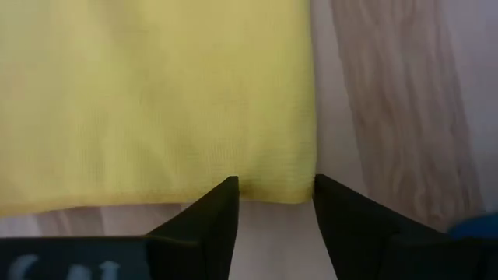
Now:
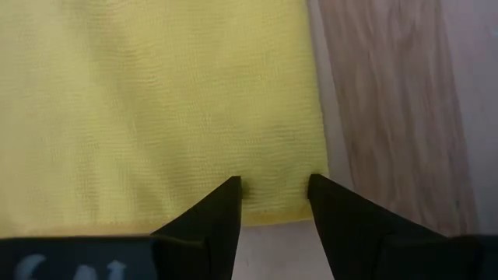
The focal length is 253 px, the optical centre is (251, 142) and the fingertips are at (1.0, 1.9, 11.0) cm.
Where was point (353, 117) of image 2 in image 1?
[359, 91]
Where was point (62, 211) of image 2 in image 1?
[68, 181]
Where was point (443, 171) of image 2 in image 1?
[446, 143]
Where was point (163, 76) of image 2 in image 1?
[175, 55]
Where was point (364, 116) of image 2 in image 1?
[370, 90]
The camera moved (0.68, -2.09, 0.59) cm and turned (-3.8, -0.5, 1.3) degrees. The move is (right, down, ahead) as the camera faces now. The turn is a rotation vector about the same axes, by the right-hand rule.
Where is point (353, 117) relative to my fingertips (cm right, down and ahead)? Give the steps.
Same point in image 1: (359, 91)
Lens distortion: small
Without the rotation = (359, 91) rotated by (3.8, 0.5, -1.3) degrees = (362, 71)
Shift in y = 71 - 117 = -46 px
Pixels from centre = 71 - 142 = -71 px
Depth = (focal length * move down - pixels from centre * move ahead) / shift = (253 * (-2.09) - (-71) * 0.59) / (-46) = (-528.77 - (-41.89)) / (-46) = -486.88 / (-46) = 10.6 cm
Right of the camera = (x - centre x) * depth / focal length = (353 - 251) * 10.6 / 253 = 4.3 cm
Down from the camera = (y - centre y) * depth / focal length = (117 - 142) * 10.6 / 253 = -1.0 cm
Offset = (right, down, depth) - fingertips = (4.3, -1.0, 10.6) - (1.0, 1.9, 11.0) = (3.3, -2.9, -0.4) cm
Is that point where the fingertips would close? no
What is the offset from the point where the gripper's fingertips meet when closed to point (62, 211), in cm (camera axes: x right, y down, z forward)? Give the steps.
Same point in image 1: (68, 181)
Lens distortion: small
Without the rotation = (68, 181) rotated by (3.8, 0.5, -1.3) degrees = (74, 168)
Shift in y = 168 - 211 = -43 px
Pixels from centre = 168 - 142 = 26 px
Depth = (focal length * move down - pixels from centre * move ahead) / shift = (253 * (-2.09) - 26 * 0.59) / (-43) = (-528.77 - 15.34) / (-43) = -544.11 / (-43) = 12.7 cm
Right of the camera = (x - centre x) * depth / focal length = (62 - 251) * 12.7 / 253 = -9.5 cm
Down from the camera = (y - centre y) * depth / focal length = (211 - 142) * 12.7 / 253 = 3.5 cm
Offset = (right, down, depth) - fingertips = (-9.5, 3.5, 12.7) - (1.0, 1.9, 11.0) = (-10.5, 1.6, 1.7) cm
Is that point where the fingertips would close? no
